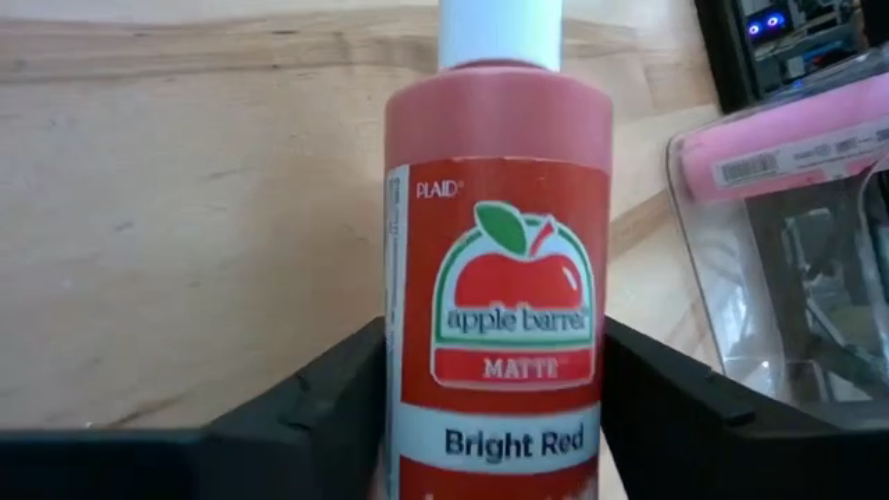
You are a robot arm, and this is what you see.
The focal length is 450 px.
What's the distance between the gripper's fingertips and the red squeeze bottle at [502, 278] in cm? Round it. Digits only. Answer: 4
